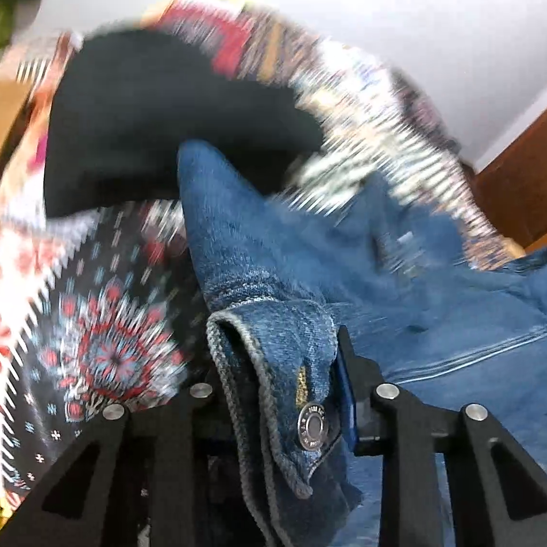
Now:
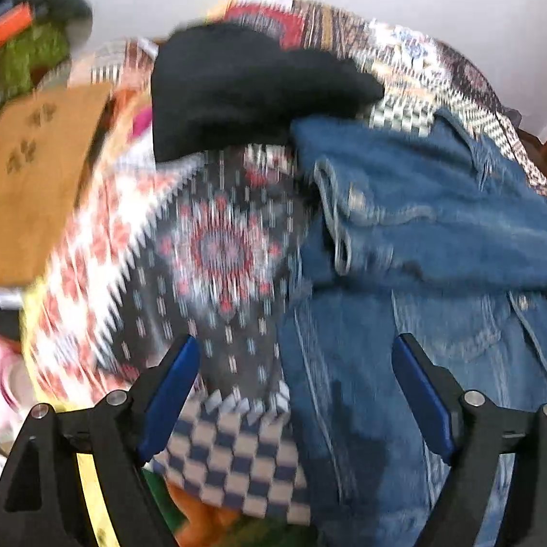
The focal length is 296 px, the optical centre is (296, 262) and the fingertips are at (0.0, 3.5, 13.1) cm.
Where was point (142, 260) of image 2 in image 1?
[26, 370]
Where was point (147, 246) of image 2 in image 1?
[29, 351]
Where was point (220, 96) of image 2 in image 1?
[117, 138]
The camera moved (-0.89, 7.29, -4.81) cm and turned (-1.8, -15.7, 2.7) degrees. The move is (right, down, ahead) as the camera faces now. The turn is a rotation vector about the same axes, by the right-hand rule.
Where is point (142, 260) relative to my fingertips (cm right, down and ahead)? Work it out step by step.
Match in image 1: (26, 370)
Lens distortion: too large to triangulate
Estimated depth ≈ 20.9 cm
Right of the camera ≈ -12.0 cm
Down from the camera ≈ -0.1 cm
From the fingertips = (right, down, depth) - fingertips = (-12.0, -0.1, 20.9) - (0.0, 3.5, 13.1) = (-12.0, -3.6, 7.8) cm
Between the fingers? no
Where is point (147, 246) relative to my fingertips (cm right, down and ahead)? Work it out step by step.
Match in image 1: (29, 351)
Lens distortion: too large to triangulate
Estimated depth ≈ 21.5 cm
Right of the camera ≈ -11.9 cm
Down from the camera ≈ -1.3 cm
From the fingertips = (right, down, depth) - fingertips = (-11.9, -1.3, 21.5) - (0.0, 3.5, 13.1) = (-11.9, -4.8, 8.4) cm
Between the fingers? no
